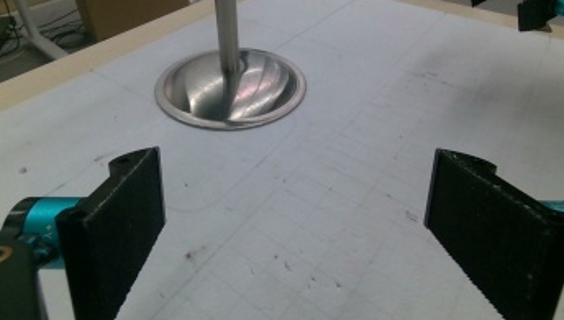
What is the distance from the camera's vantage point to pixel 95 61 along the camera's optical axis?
38.3 cm

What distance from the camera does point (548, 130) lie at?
0.33 m

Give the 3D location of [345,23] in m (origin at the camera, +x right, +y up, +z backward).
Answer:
(0.084, 0.183, -0.479)

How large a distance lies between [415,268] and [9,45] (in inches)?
84.35

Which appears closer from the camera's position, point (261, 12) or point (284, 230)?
point (284, 230)

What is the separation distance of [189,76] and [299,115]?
0.12 m

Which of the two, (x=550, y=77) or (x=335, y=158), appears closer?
(x=335, y=158)

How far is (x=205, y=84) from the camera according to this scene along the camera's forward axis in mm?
341

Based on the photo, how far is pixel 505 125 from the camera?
32.9 cm

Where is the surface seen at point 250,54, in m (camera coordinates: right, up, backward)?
(-0.036, 0.116, -0.389)

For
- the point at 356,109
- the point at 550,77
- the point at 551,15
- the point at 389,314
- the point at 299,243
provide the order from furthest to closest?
1. the point at 550,77
2. the point at 356,109
3. the point at 551,15
4. the point at 299,243
5. the point at 389,314

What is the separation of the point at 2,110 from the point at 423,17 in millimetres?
519

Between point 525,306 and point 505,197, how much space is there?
0.02m

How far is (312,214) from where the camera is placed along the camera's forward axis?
0.804 ft

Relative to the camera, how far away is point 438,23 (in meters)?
0.49

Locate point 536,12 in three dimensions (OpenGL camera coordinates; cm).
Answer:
(18.1, 10.5, -25.9)

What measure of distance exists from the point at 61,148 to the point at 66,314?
5.73 inches

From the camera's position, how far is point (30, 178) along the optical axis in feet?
0.83

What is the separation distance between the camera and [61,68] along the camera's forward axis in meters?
0.37

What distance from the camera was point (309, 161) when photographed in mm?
282

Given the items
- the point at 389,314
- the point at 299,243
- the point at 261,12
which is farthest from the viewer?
the point at 261,12

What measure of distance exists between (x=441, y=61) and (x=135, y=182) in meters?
0.41
